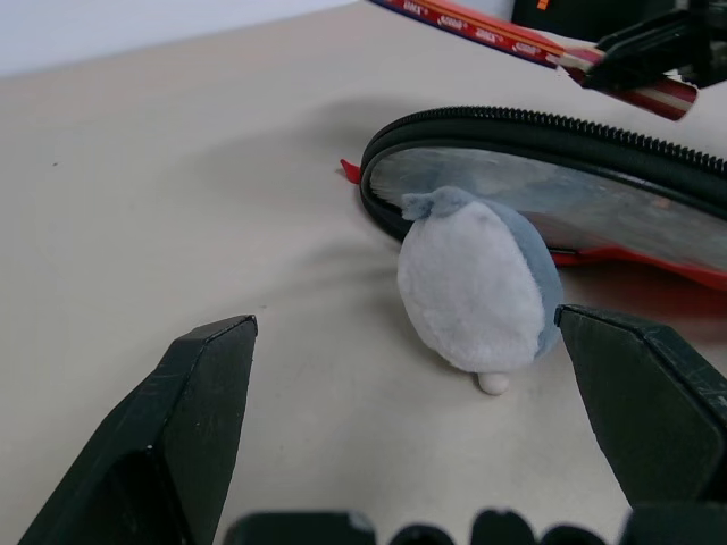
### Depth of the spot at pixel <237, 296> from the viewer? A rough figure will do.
about 23 cm

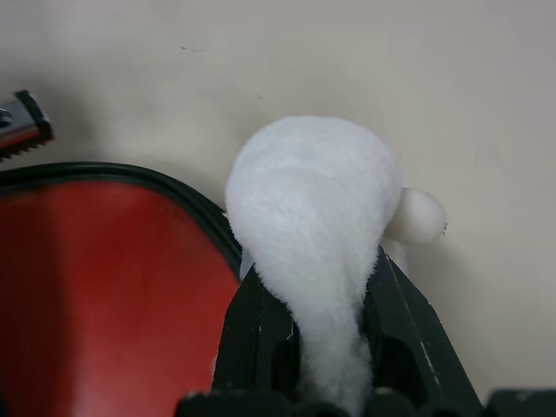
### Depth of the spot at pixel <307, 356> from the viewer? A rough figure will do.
about 6 cm

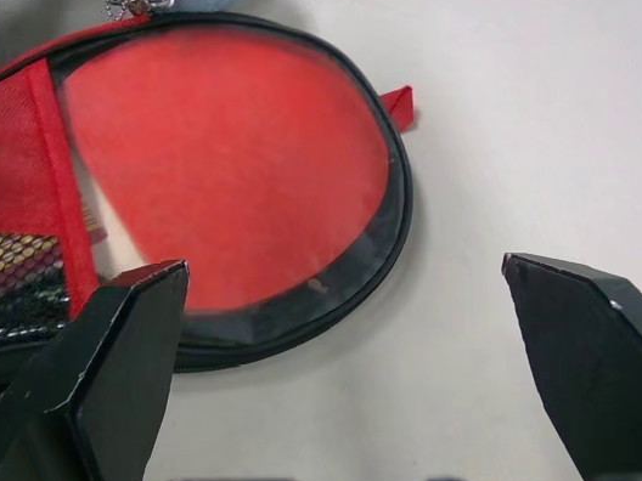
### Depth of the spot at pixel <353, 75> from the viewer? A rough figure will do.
about 25 cm

